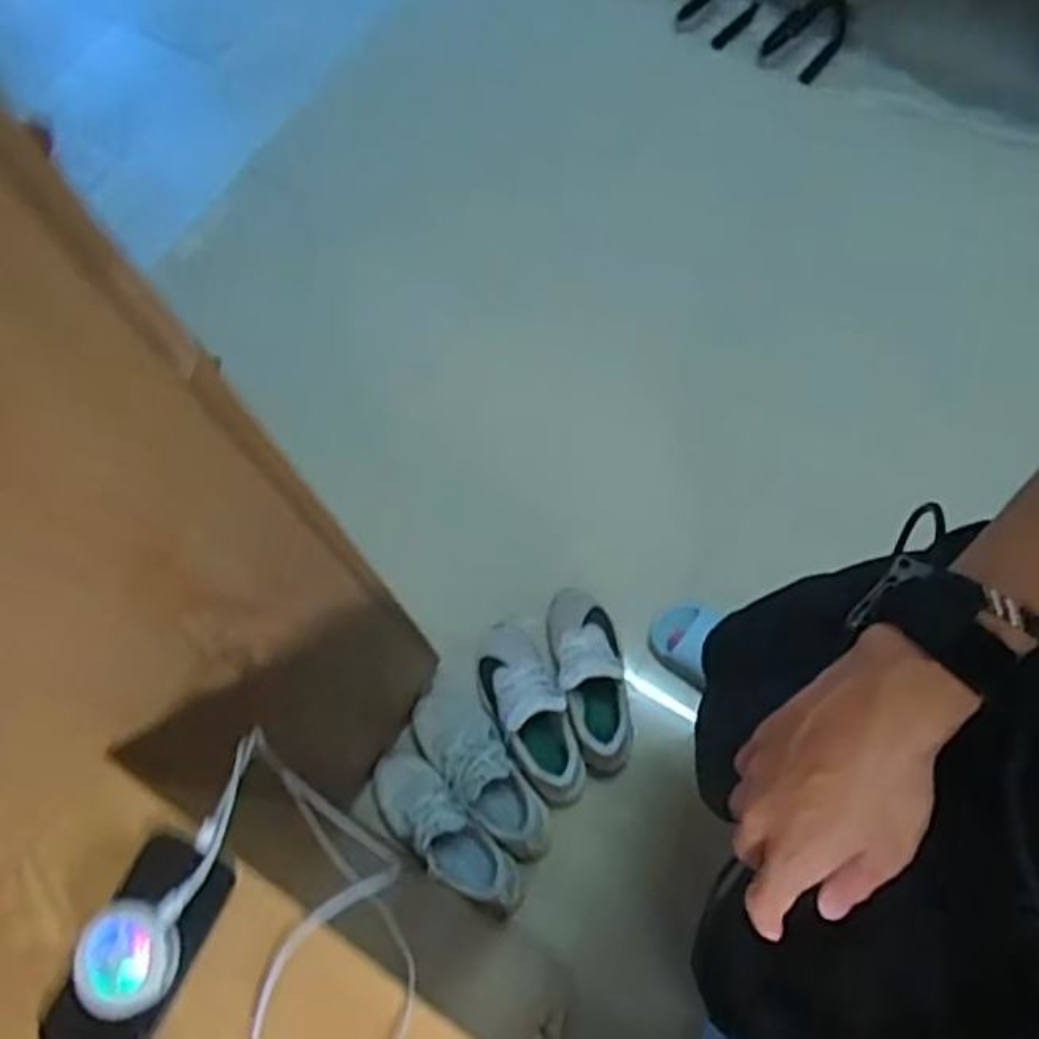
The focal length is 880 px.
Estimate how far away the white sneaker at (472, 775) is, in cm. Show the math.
Edge pixels: (434, 677), (540, 859)
Actual span across the view ≈ 29.9 cm
Span in the image = √((540 - 434)² + (859 - 677)²) = 211 px
Depth = focal length · actual span / span in the image = 880 · 29.9 / 211 = 124.7 cm
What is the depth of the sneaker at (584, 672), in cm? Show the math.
Edge pixels: (568, 589), (618, 773)
Actual span across the view ≈ 27.5 cm
Span in the image = √((618 - 568)² + (773 - 589)²) = 191 px
Depth = focal length · actual span / span in the image = 880 · 27.5 / 191 = 126.7 cm
